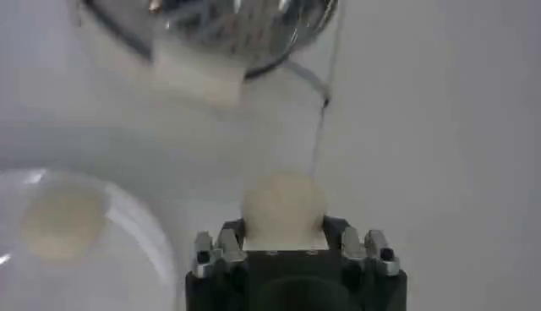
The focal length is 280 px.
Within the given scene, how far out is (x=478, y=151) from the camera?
2.439 ft

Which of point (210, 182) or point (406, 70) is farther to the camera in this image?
point (406, 70)

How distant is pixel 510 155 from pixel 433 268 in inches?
16.91

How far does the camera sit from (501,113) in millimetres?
798

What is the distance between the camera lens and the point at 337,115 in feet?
1.827

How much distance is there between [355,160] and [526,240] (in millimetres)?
620

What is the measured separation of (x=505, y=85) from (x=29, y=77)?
1.107 meters

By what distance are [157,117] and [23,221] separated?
205 millimetres

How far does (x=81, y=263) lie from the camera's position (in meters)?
0.355

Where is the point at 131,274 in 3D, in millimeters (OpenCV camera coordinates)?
(-194, 154, 379)

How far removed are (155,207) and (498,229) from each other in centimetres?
86.6

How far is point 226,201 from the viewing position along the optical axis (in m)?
0.459

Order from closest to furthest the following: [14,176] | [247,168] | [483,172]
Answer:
[14,176]
[247,168]
[483,172]

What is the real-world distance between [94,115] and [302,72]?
1.213ft

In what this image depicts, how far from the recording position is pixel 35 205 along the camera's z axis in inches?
13.12

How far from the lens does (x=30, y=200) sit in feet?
1.083

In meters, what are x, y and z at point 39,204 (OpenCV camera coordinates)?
(-0.284, 0.053, 0.335)

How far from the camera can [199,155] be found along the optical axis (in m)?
0.443

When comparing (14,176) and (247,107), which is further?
(247,107)

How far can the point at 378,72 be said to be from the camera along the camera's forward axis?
2.036 feet

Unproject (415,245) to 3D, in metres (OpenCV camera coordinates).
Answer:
(0.324, 0.193, 0.636)

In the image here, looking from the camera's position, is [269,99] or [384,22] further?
[384,22]

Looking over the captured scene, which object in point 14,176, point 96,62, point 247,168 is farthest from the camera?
point 247,168
